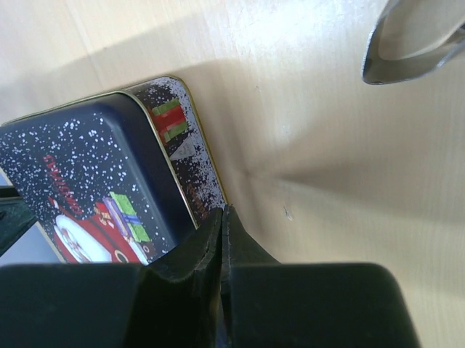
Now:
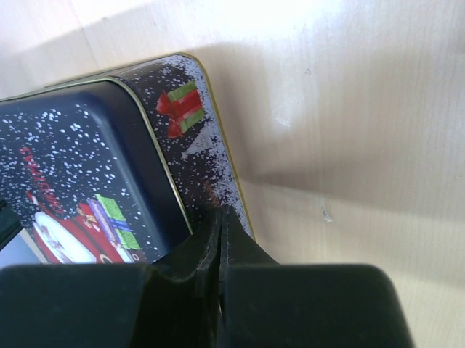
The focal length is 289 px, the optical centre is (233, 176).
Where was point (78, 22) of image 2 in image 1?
[86, 50]
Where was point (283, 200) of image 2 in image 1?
[260, 202]
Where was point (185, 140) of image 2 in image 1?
[169, 148]
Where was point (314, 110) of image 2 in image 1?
[274, 122]
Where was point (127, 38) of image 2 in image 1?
[124, 63]
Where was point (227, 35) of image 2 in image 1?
[200, 60]
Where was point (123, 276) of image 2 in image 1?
on the gripper
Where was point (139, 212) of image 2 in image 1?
moved
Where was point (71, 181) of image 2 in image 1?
moved
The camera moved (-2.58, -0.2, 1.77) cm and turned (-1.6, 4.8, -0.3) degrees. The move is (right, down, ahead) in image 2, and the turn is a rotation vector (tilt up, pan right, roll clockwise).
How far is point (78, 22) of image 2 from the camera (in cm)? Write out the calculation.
In image 1: (86, 50)
Lens distortion: small
Without the rotation = (86, 50) rotated by (1.6, -4.8, 0.3) degrees = (53, 33)
Shift in x = 53 − 78 = -25 px
Pixels from centre = 53 − 233 = -180 px
Depth = (focal length × move right − pixels from centre × move ahead) / shift = (289 × (-2.58) − (-180) × 1.77) / (-25) = (-745.62 − (-318.6)) / (-25) = -427.02 / (-25) = 17.1 cm
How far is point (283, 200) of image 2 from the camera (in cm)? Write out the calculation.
In image 1: (260, 202)
Lens distortion: small
Without the rotation = (260, 202) rotated by (1.6, -4.8, 0.3) degrees = (236, 194)
Shift in x = 236 − 283 = -47 px
Pixels from centre = 236 − 233 = 3 px
Depth = (focal length × move right − pixels from centre × move ahead) / shift = (289 × (-2.58) − 3 × 1.77) / (-47) = (-745.62 − 5.31) / (-47) = -750.93 / (-47) = 16.0 cm
